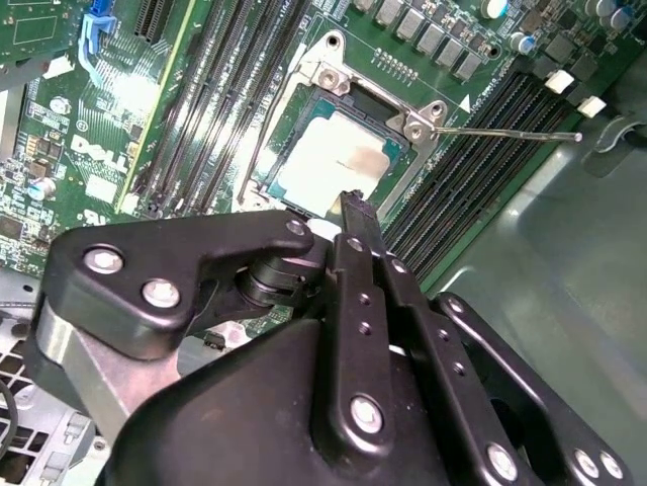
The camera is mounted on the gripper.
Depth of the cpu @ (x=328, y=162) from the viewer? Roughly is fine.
7 in
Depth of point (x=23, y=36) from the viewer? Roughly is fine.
5 in
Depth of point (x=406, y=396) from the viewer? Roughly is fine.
3 in
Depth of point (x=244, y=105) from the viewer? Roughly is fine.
7 in
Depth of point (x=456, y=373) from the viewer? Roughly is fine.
3 in
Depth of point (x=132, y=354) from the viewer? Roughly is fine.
3 in
